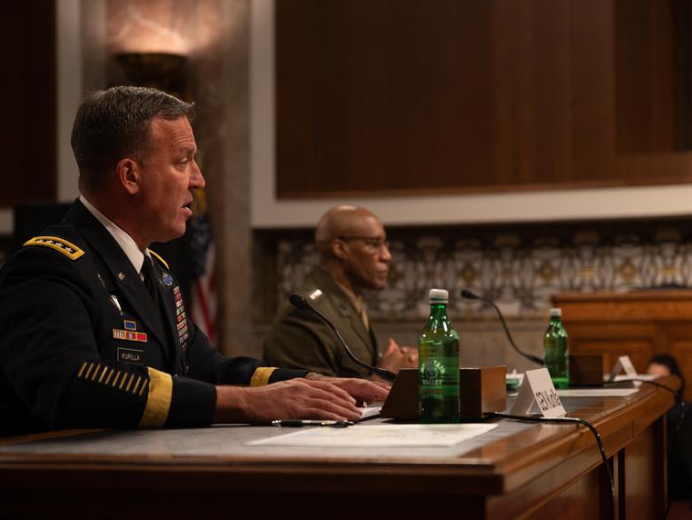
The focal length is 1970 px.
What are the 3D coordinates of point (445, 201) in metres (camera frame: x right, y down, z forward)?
(0.62, -0.36, 12.32)

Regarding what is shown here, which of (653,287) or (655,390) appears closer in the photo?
(655,390)

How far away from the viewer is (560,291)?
1248 cm

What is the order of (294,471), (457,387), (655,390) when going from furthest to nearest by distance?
1. (655,390)
2. (457,387)
3. (294,471)

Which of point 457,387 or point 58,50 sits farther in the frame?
point 58,50

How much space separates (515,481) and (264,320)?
10.9 m

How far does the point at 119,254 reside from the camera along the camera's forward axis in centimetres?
395

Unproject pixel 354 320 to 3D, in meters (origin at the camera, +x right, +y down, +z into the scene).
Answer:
(0.03, 0.24, 7.68)

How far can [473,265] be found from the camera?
12814 mm

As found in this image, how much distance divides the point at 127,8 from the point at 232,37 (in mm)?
822

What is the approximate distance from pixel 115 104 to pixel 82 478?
1.72 metres

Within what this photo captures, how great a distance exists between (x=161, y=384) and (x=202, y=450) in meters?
0.65

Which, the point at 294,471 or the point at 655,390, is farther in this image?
the point at 655,390

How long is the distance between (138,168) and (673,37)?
8443 millimetres

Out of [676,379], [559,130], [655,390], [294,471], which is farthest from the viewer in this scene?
[559,130]

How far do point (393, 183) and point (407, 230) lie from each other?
0.55 metres

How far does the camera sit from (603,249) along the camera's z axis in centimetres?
1246

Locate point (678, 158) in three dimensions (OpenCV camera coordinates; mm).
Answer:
(1971, -598, 11632)

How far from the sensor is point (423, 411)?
3.35 meters

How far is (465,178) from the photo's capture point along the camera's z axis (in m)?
12.4

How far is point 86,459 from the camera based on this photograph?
2518 millimetres

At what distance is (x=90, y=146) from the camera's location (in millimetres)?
4086

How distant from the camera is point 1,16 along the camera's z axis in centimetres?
1393
